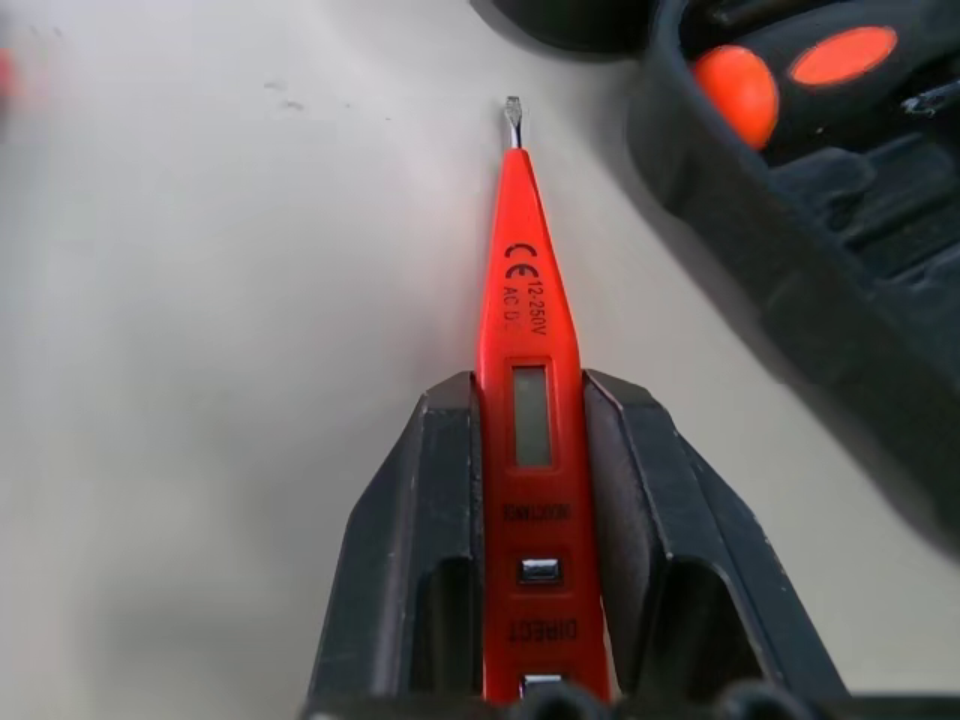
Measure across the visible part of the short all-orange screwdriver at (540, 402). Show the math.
Physical size ≈ 8.1 cm
Opposite edges: (536, 183), (547, 674)
Size in pixels = √((547 - 536)² + (674 - 183)²) = 491 px
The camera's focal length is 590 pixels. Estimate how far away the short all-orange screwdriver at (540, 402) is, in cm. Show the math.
Distance from the camera = focal length · physical size / size in pixels = 590 · 8.1 / 491 = 9.7 cm
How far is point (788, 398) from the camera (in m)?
0.11
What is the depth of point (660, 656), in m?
0.07
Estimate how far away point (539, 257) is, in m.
0.10
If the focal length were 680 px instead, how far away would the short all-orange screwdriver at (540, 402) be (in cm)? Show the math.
Distance from the camera = focal length · physical size / size in pixels = 680 · 8.1 / 491 = 11.2 cm
